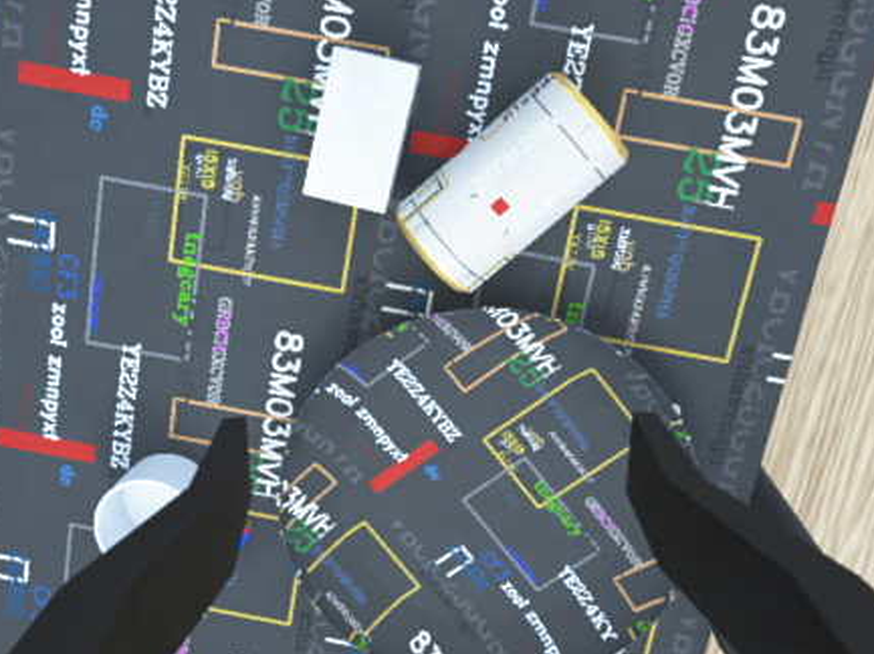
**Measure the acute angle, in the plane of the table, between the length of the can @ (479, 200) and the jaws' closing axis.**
Approx. 41 deg

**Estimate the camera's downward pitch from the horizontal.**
Approx. 73 deg

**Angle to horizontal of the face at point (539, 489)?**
Approx. 0 deg

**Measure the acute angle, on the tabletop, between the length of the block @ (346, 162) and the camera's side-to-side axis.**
Approx. 76 deg

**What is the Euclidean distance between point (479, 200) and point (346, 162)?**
Approx. 80 mm

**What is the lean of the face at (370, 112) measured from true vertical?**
Approx. 90 deg

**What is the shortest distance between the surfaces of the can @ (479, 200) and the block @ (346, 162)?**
Approx. 6 mm

